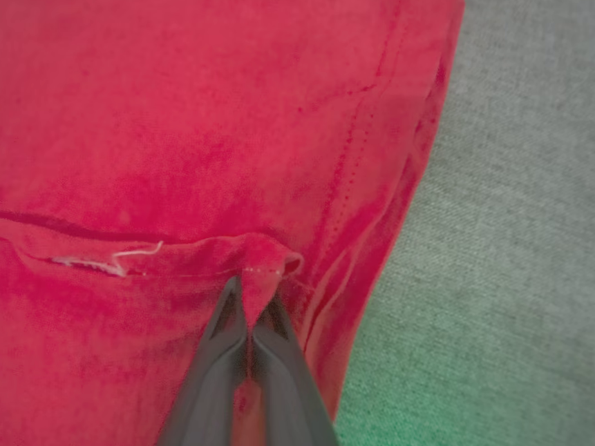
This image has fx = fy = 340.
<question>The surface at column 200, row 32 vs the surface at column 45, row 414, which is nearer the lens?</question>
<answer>the surface at column 45, row 414</answer>
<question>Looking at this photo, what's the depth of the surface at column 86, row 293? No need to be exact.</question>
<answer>0.09 metres</answer>
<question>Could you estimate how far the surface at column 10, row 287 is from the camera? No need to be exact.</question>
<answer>0.09 metres</answer>
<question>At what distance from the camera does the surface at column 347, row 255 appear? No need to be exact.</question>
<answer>0.10 metres</answer>
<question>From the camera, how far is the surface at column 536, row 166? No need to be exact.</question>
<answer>0.12 metres</answer>
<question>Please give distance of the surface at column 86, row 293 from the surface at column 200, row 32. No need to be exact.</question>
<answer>0.10 metres</answer>
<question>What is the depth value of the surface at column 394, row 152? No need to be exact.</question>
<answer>0.11 metres</answer>
